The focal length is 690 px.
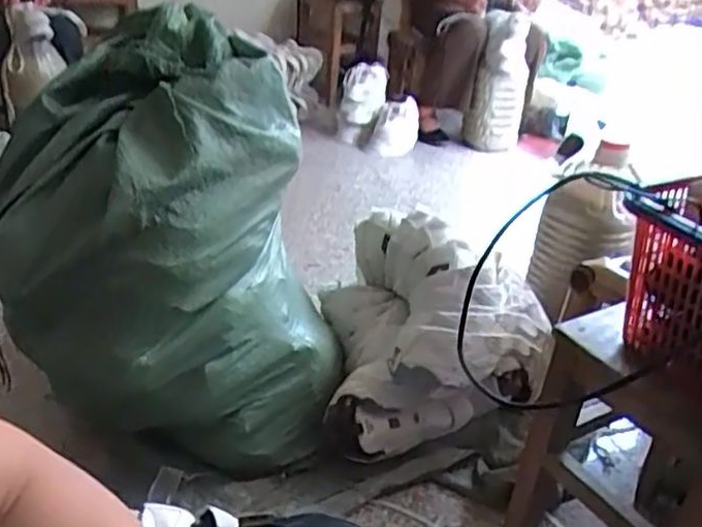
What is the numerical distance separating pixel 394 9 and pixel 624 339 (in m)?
2.174

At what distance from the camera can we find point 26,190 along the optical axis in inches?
34.49

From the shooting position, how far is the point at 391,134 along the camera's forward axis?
102.49 inches

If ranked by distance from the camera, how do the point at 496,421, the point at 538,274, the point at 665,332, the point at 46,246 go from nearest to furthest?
the point at 665,332
the point at 46,246
the point at 496,421
the point at 538,274

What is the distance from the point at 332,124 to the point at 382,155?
25.9 cm

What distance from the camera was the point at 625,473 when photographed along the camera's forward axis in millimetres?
1164

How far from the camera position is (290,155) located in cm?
99.9

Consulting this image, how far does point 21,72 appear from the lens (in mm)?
2010

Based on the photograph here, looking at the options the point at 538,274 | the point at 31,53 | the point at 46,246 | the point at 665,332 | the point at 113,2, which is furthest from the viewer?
the point at 113,2

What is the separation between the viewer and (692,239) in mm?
598

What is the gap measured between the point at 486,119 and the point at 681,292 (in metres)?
2.106

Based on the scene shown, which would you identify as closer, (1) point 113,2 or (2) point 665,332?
(2) point 665,332

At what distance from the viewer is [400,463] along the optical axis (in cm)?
112.5

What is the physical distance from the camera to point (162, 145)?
917mm

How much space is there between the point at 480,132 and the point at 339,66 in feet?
2.003

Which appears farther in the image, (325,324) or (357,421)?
(325,324)

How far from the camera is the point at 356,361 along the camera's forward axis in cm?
112.2

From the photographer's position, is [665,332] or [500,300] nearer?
[665,332]

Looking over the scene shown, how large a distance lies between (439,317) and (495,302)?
0.090 meters

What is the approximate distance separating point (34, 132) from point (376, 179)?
4.816 ft

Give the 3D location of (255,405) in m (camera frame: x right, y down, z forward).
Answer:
(-0.142, 0.212, 1.013)

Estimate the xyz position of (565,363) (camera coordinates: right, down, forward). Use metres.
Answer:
(0.227, 0.106, 0.733)

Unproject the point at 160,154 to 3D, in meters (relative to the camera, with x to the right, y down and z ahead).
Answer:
(-0.253, -0.144, 0.910)
